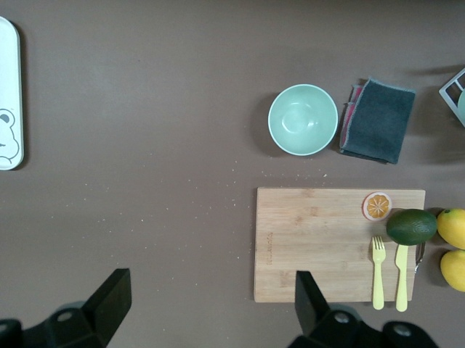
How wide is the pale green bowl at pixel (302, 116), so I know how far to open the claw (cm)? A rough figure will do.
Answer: 12
